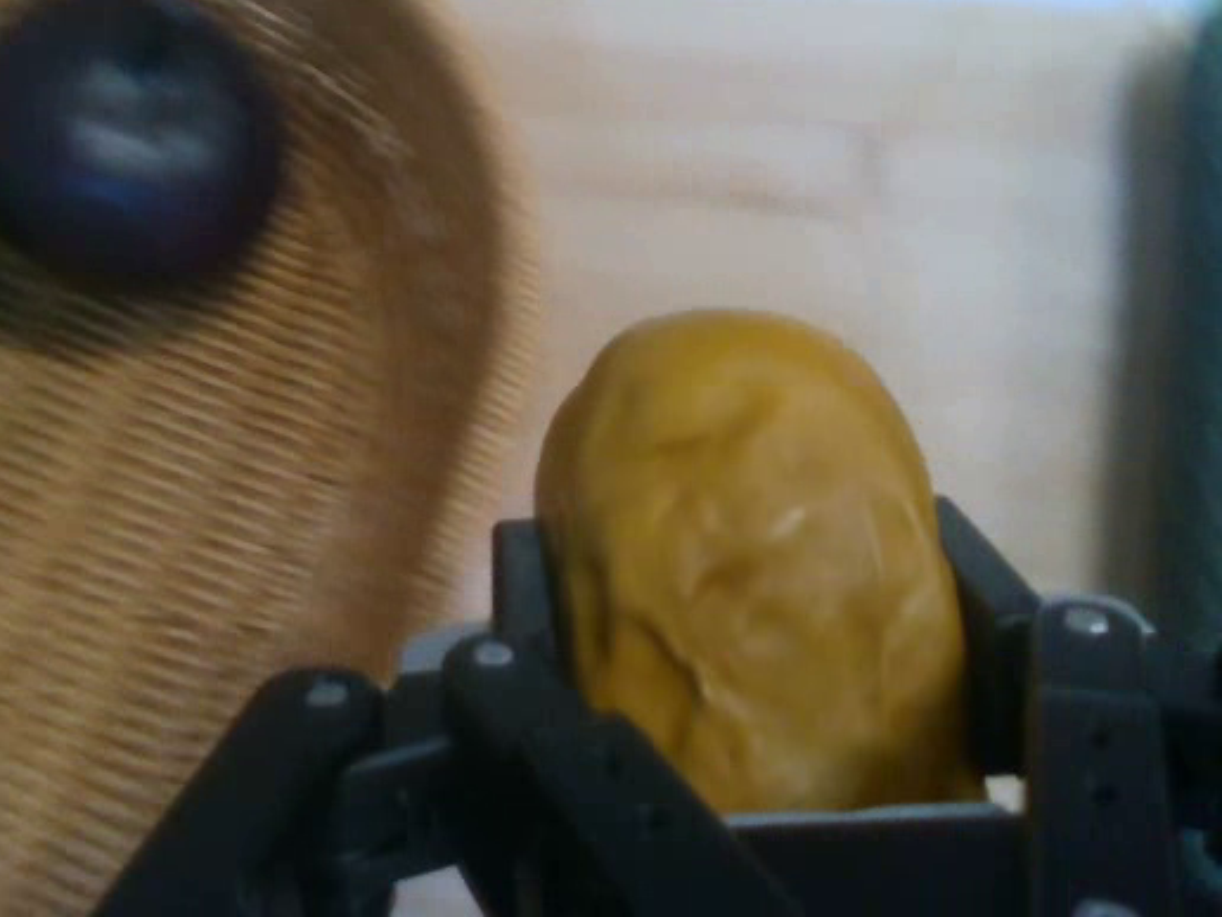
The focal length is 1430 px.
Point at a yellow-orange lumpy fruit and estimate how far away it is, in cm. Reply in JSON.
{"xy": [747, 548], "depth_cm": 14.9}
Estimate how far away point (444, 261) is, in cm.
35.8
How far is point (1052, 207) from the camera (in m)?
0.378
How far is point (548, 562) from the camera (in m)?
0.169
